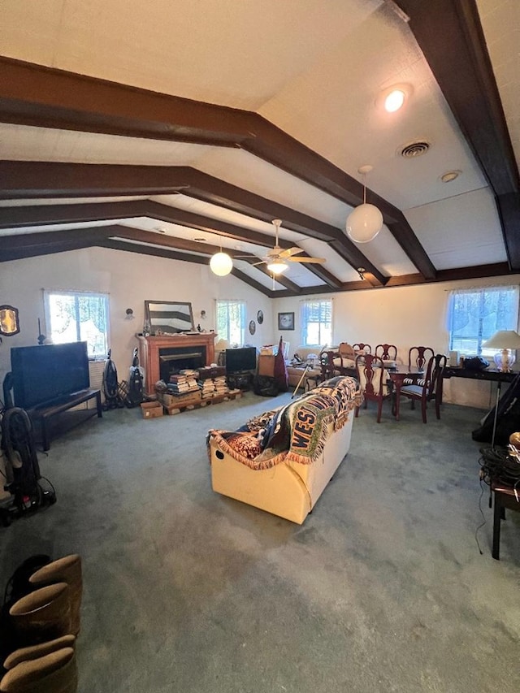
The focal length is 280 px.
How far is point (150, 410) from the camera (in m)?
4.70
